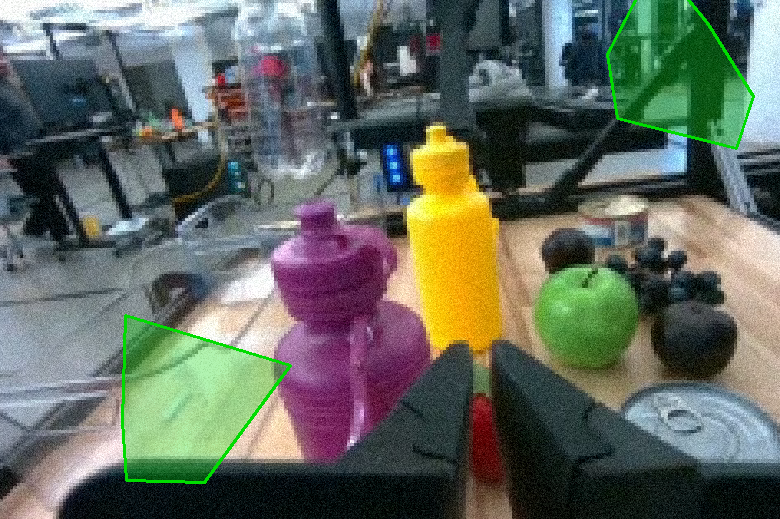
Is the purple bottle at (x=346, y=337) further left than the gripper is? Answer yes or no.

yes

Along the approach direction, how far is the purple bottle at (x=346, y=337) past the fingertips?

8.2 cm

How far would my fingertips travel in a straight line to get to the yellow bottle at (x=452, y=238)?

28.4 cm

